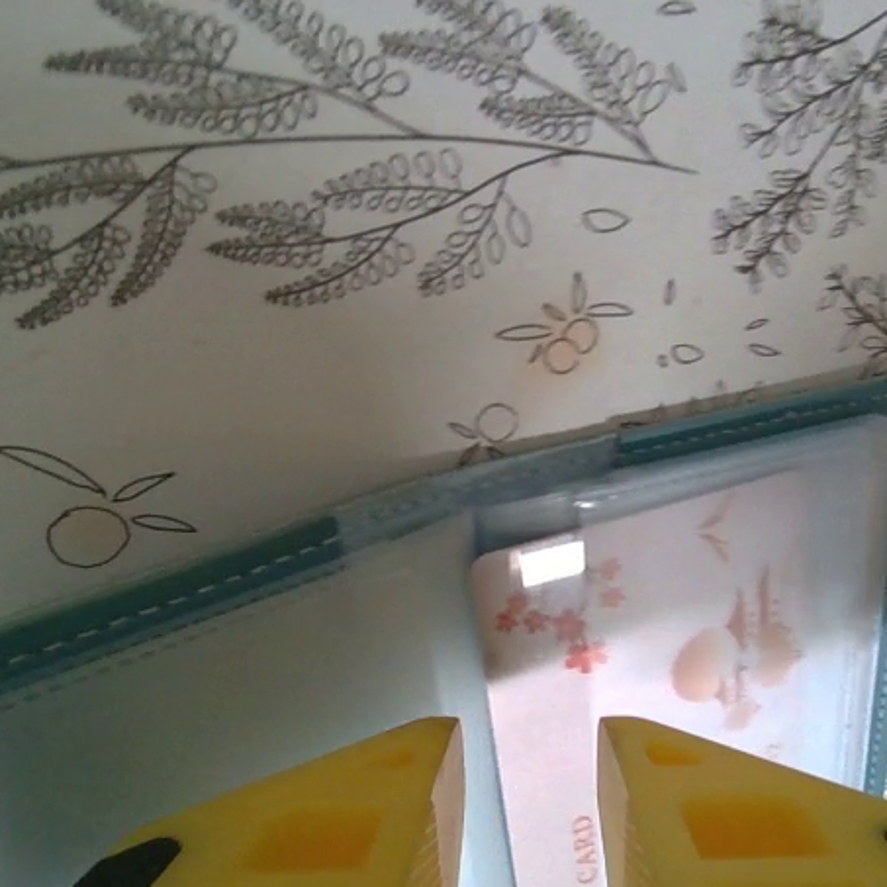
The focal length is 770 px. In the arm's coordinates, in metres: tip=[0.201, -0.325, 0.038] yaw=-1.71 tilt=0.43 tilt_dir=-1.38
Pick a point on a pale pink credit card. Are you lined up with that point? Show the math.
Pale pink credit card: pixel (664, 615)
Where the gripper would land: (471, 662)
Error right in the image: about 0.033 m
Error up in the image: about 0.001 m
Image right, in the arm's axes = (cos(yaw), sin(yaw)) = (cos(-1.71), sin(-1.71)) = (-0.139, -0.990)
Image up, in the arm's axes = (-sin(yaw), cos(yaw)) = (0.990, -0.139)
Move = error right * image right + error up * image up = 0.033 * (-0.139, -0.990) + 0.001 * (0.990, -0.139) = (-0.004, -0.033) m
Target = tip + move = (0.201, -0.325) + (-0.004, -0.033) = (0.197, -0.358) m
Length of the move = sqrt((-0.004)^2 + (-0.033)^2) = 0.033 m
Lined up (within 0.02 m)? 0.033 >= 0.02, so no
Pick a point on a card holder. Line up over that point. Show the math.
Card holder: pixel (61, 729)
Where the gripper would land: (471, 662)
Error right in the image: about -0.053 m
Error up in the image: about 0.004 m
Image right, in the arm's axes = (cos(yaw), sin(yaw)) = (cos(-1.71), sin(-1.71)) = (-0.139, -0.990)
Image up, in the arm's axes = (-sin(yaw), cos(yaw)) = (0.990, -0.139)
Move = error right * image right + error up * image up = -0.053 * (-0.139, -0.990) + 0.004 * (0.990, -0.139) = (0.011, 0.052) m
Target = tip + move = (0.201, -0.325) + (0.011, 0.052) = (0.212, -0.273) m
Length of the move = sqrt(0.011^2 + 0.052^2) = 0.053 m
Lined up to begin with (within 0.02 m)? 0.053 >= 0.02, so no
